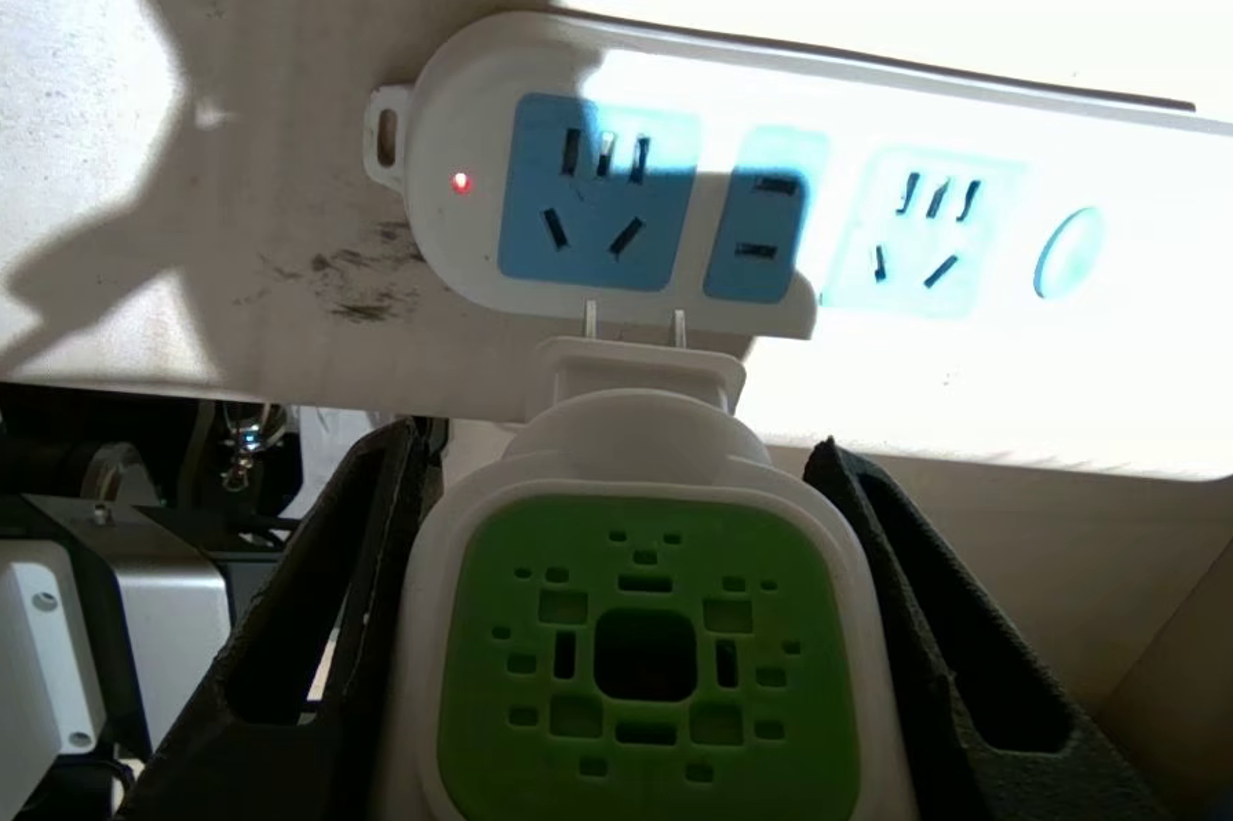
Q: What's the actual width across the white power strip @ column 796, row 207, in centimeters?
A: That'd be about 5.3 centimetres.
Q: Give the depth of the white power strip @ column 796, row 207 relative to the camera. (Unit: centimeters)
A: It's about 17.0 centimetres away.
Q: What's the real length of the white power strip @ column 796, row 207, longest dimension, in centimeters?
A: Looks like 17.9 centimetres.
